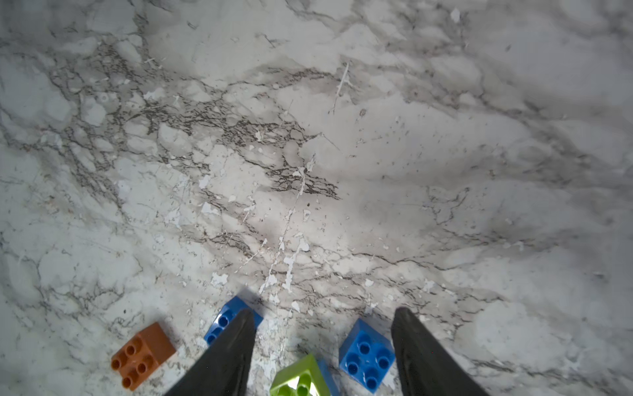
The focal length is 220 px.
1. Less than 50cm between the lens and the spot at [184, 177]? Write 1 for yes and 0 for no.
1
2. Checking: how far is the spot at [294, 229] from my camera right now? Measure in cm.
19.7cm
3. What's the distance to the green brick at pixel [297, 377] from the camera position? Measure in cm.
15.2cm
4. The spot at [474, 196] or the spot at [87, 209], farther from camera?
the spot at [87, 209]
5. Camera distance of the spot at [508, 292]? Measure in cm.
17.8cm
